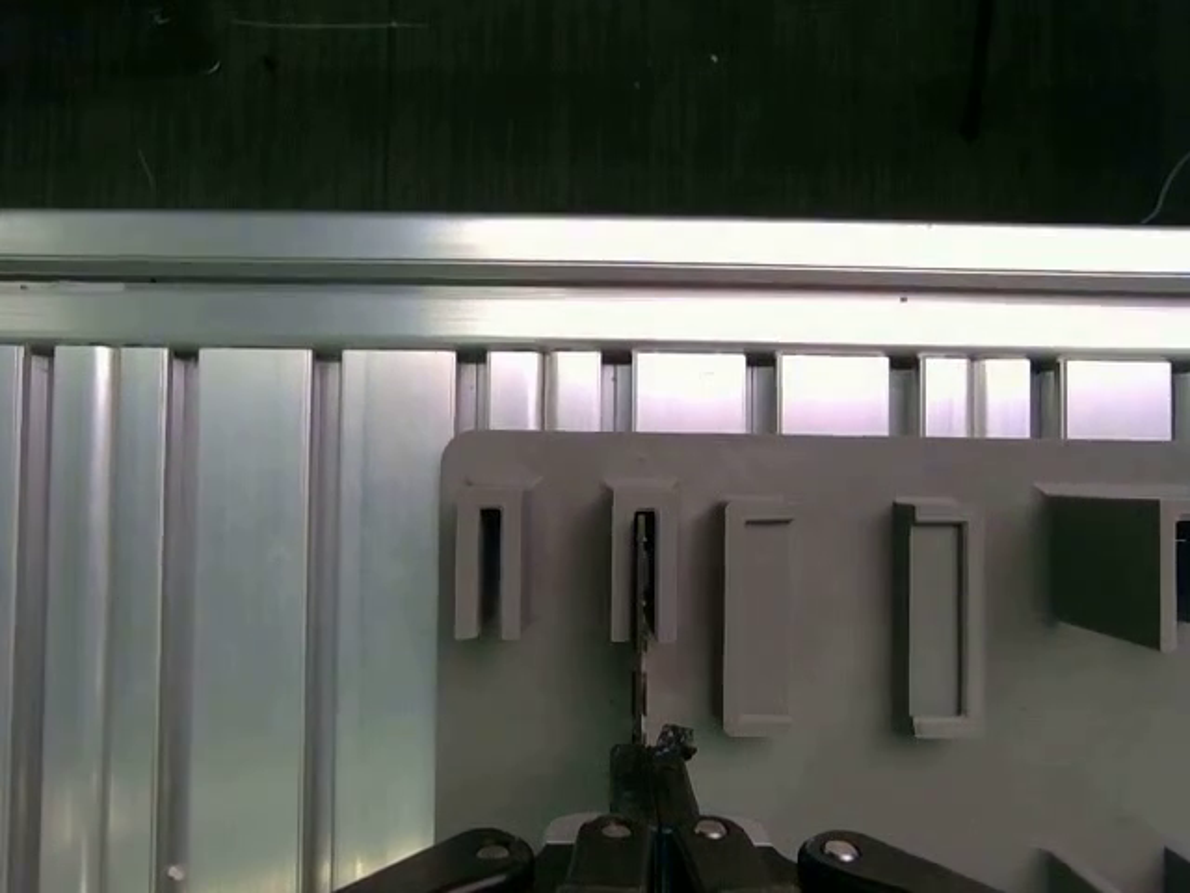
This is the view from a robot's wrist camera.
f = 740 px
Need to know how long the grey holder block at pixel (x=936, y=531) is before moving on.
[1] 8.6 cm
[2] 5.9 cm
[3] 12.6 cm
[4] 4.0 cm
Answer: [2] 5.9 cm
